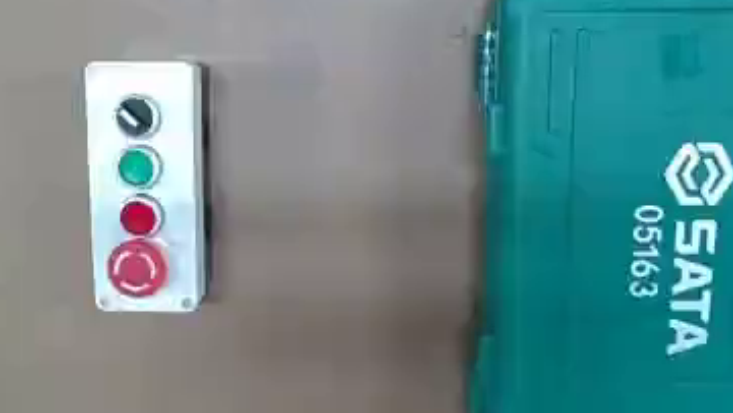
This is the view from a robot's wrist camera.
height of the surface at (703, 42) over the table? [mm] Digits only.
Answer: 72
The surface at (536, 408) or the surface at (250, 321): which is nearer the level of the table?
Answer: surface at (250, 321)
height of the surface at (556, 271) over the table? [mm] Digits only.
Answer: 71
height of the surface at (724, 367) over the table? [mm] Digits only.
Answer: 72
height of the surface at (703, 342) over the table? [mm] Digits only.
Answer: 72
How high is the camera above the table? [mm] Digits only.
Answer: 582
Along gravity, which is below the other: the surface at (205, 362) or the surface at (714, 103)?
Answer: surface at (205, 362)
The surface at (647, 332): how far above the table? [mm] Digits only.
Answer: 72
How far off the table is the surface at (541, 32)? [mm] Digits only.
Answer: 70
